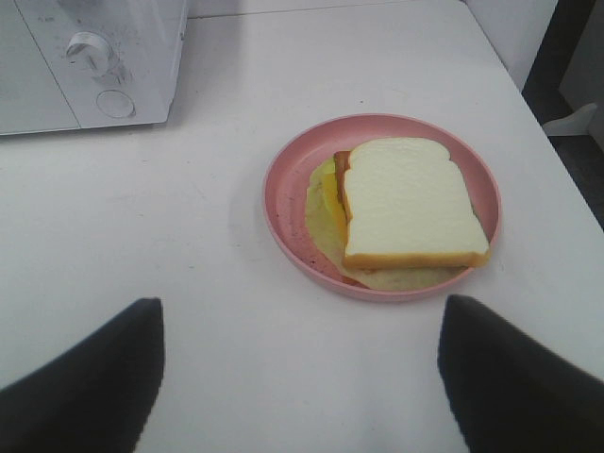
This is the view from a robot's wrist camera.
Where's the pink plate near column 284, row 202 relative to the claw, left or right?
1) right 2) left

2) left

Estimate how far the sandwich near column 411, row 202 sits to the left or right of the gripper tips.
1) left: 9.5cm 2) right: 9.5cm

2) right: 9.5cm

What's the remaining forward stroke to the sandwich near column 411, row 202?
1) 88.0cm 2) 47.8cm 3) 26.0cm 4) 14.1cm

3) 26.0cm

